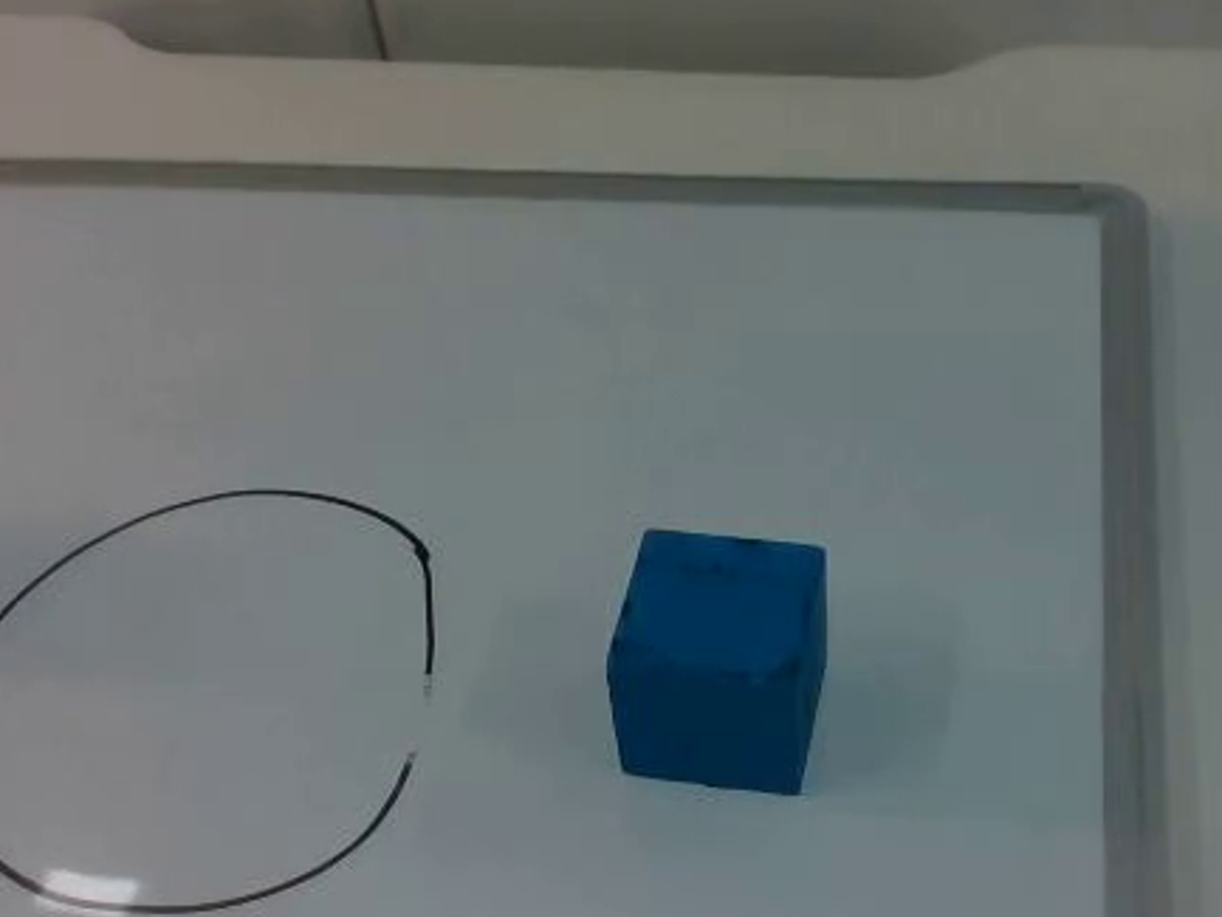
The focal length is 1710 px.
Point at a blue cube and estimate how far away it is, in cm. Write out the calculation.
Location: (718, 653)
Edge pixels: (702, 782), (730, 538)
Size in pixels = √((730 − 702)² + (782 − 538)²) = 246 px
True size ≈ 6.6 cm
Depth = focal length × true size ÷ size in pixels = 1710 × 6.6 ÷ 246 = 45.9 cm
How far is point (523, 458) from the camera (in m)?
0.56
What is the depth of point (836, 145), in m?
0.68
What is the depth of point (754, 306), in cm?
60.1
